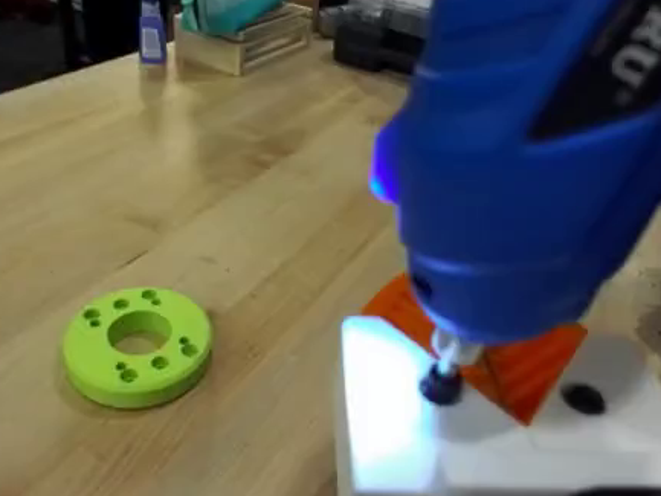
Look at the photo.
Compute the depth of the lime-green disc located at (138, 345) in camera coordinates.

~14.1 in

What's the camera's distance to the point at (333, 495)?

~11.9 in

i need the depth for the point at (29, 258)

~16.3 in

